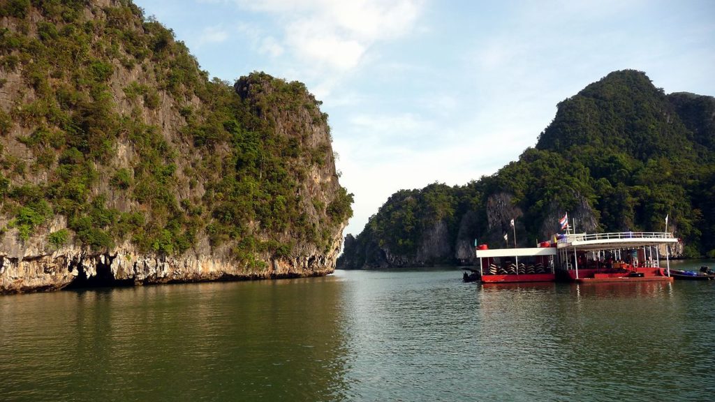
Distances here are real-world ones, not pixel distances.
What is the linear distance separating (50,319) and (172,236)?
2862 cm

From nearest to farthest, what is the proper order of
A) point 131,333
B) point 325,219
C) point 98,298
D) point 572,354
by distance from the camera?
point 572,354 < point 131,333 < point 98,298 < point 325,219

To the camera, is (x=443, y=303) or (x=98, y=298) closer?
(x=443, y=303)

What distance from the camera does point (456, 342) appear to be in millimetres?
16609

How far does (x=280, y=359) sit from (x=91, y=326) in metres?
11.6

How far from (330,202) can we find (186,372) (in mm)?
60391

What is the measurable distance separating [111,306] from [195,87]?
45101 mm

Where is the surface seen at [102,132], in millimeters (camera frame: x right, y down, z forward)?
(-25521, -6897, 45750)

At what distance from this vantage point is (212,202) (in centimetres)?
5788

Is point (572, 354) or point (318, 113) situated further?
point (318, 113)

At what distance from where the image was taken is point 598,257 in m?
42.2

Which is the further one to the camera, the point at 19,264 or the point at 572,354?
the point at 19,264

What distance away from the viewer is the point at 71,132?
44000mm

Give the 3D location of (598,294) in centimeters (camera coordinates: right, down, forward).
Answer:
(1534, 597, 2902)

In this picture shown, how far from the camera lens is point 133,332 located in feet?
64.0

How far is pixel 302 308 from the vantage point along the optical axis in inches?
1050

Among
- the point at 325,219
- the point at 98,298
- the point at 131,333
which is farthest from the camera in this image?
the point at 325,219

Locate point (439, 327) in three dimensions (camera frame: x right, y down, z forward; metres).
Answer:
(3.55, 5.48, 19.72)

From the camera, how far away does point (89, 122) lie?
1773 inches

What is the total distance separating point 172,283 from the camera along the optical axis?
53.5 metres

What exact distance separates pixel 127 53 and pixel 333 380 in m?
58.6

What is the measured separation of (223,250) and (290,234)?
409 inches

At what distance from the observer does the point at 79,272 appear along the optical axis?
4603 centimetres
